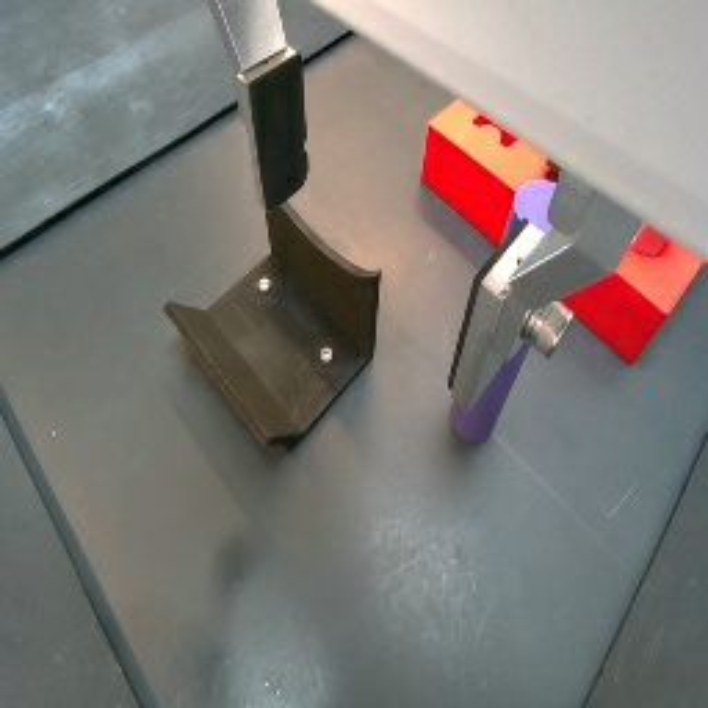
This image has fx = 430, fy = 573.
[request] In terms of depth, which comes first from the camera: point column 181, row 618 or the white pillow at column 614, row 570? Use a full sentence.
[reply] This photo doesn't show any white pillow.
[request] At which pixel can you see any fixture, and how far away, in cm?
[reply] column 277, row 333, 34.5 centimeters
